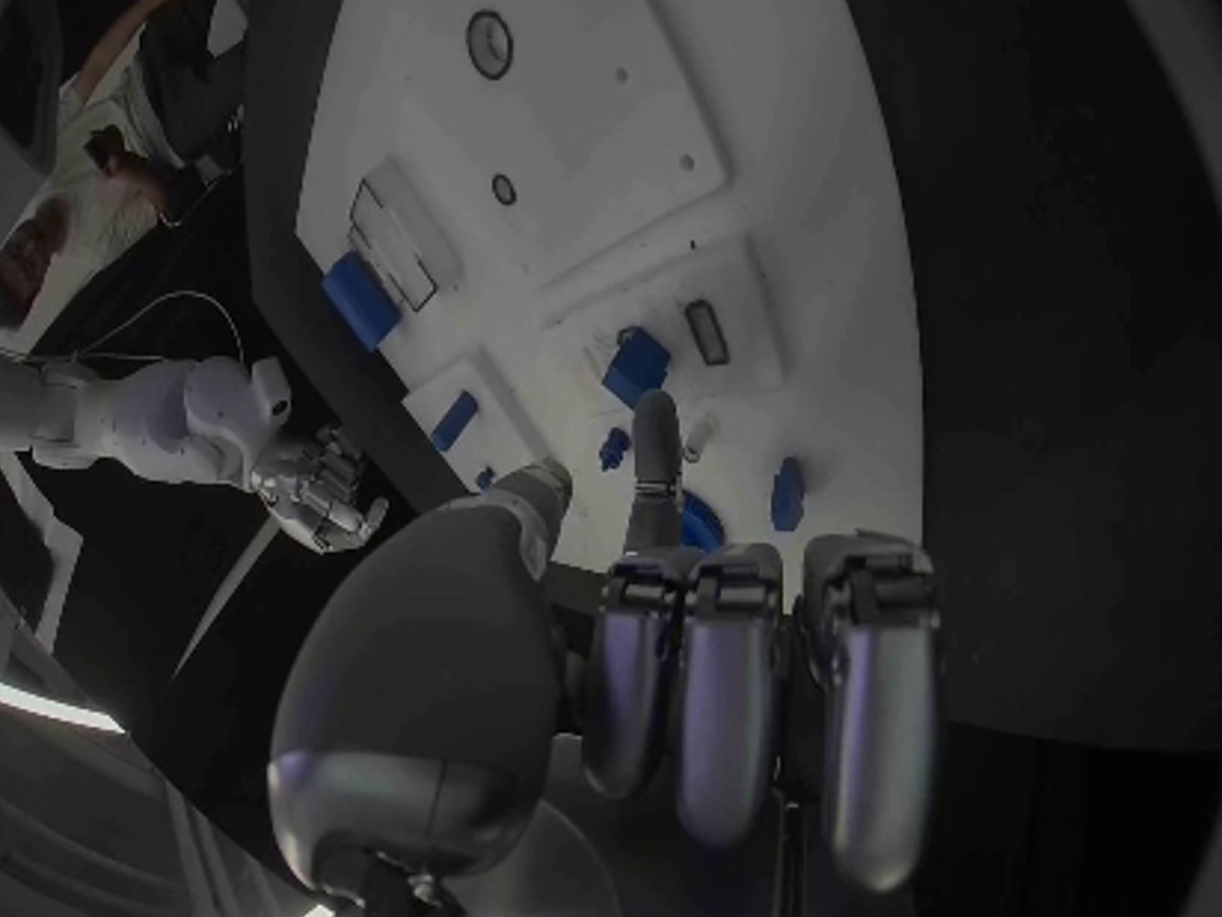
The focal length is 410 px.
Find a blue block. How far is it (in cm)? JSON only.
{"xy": [351, 286], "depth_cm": 25.0}
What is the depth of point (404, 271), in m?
0.215
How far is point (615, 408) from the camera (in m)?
0.214
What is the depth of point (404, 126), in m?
0.162
